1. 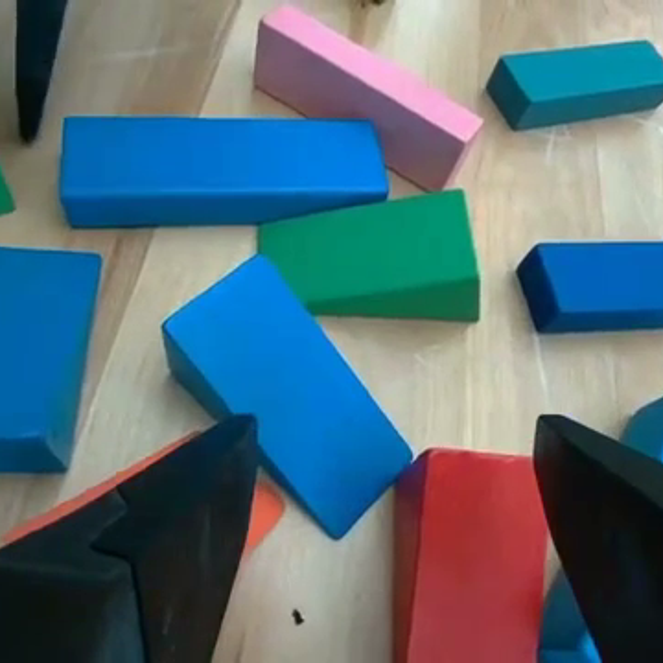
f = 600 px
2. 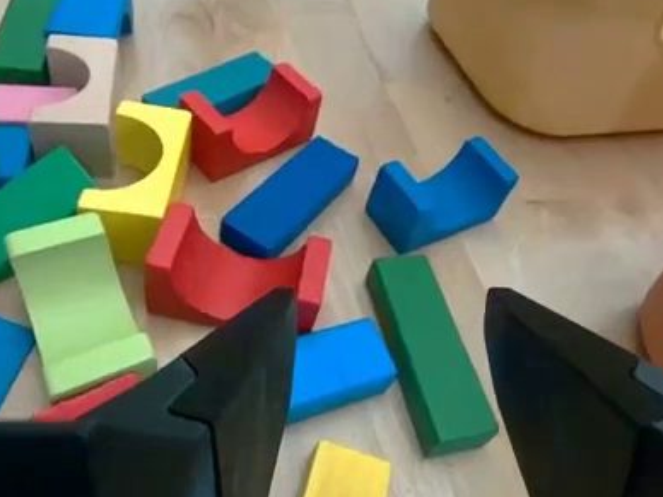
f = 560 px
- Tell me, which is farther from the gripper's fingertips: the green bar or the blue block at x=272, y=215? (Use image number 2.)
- the blue block
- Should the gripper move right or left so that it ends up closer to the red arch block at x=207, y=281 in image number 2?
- left
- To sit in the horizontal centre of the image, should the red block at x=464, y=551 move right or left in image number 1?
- left
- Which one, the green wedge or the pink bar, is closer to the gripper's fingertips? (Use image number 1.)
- the green wedge
